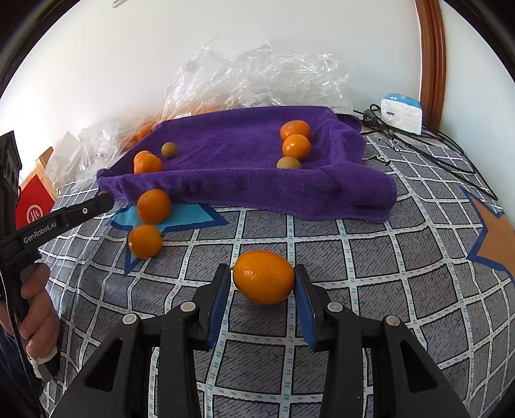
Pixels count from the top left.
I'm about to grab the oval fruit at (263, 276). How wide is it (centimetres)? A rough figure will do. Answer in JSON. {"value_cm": 3}
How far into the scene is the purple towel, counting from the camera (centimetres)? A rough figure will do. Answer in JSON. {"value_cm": 26}
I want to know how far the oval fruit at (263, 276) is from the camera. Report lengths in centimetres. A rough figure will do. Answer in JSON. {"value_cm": 10}
